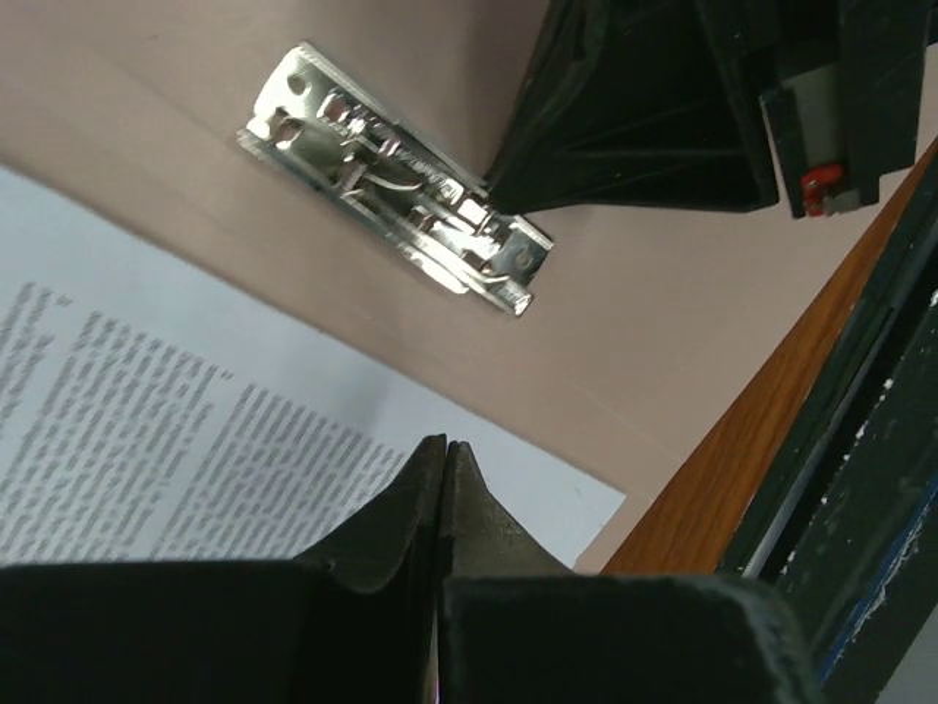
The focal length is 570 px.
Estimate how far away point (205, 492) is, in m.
0.192
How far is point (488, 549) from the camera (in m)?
0.079
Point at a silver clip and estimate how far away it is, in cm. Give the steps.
Position in the image: (317, 125)
Endpoints: (264, 87), (533, 274)
Size in the image = √((533 - 264)² + (274 - 87)²) = 328 px
Real size ≈ 10.0 cm
Distance from the camera = focal length × real size / size in the image = 570 × 10.0 / 328 = 17.4 cm
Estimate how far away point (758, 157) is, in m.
0.115
